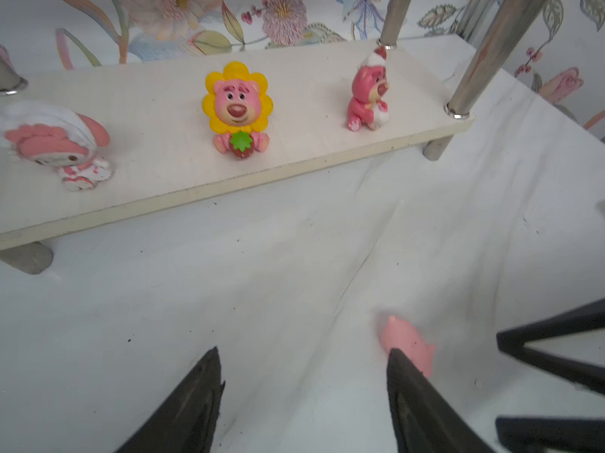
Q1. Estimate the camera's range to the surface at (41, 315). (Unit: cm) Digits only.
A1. 21.4

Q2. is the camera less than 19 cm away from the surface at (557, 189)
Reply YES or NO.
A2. NO

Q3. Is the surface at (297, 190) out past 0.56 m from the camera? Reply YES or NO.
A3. NO

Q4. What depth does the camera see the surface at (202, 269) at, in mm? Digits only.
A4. 245

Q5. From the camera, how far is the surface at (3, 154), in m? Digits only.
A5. 0.211

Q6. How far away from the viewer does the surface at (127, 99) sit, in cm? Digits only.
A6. 26.0

